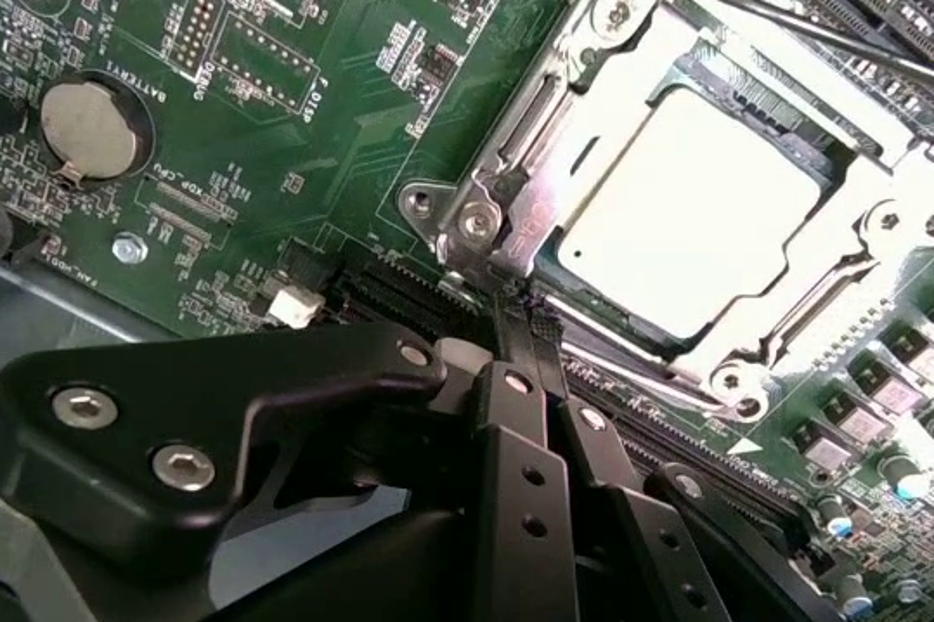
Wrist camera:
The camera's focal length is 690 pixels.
The depth of the green motherboard is 13.7 cm.
The breadth of the coin battery is about 2.3 cm.
The coin battery lies at roughly 14.0 cm from the camera.
The thin metal lever rod near (829,33) and the green motherboard near (259,66) sit about 10.9 cm from each other.
